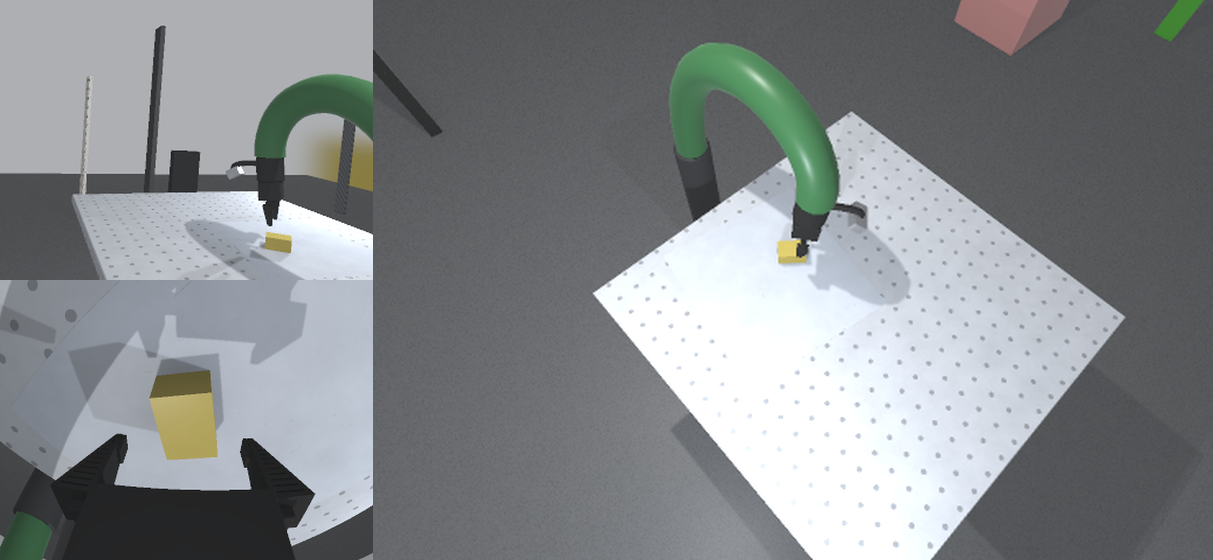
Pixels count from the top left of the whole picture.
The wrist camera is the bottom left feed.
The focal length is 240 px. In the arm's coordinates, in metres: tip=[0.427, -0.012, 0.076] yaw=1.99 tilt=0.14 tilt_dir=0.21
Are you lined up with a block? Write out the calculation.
Block: at (184, 414)
Spot straight below the gripper: (186, 411)
Gap right in the image ≈ 0.000 m
Gap up in the image ≈ -0.003 m
Image right, in the arm's axes = (cos(yaw), sin(yaw)) = (cos(1.99), sin(1.99)) = (-0.407, 0.913)
Image up, in the arm's axes = (-sin(yaw), cos(yaw)) = (-0.913, -0.407)
Move = gap right × image right + gap up × image up = 0.000 × (-0.407, 0.913) + (-0.003) × (-0.913, -0.407) = (0.003, 0.001) m
Target = tip + move = (0.427, -0.012) + (0.003, 0.001) = (0.430, -0.011) m
Length of the move = √(0.003² + 0.001²) = 0.003 m
Lined up (within 0.02 m)? 0.003 < 0.02, so yes
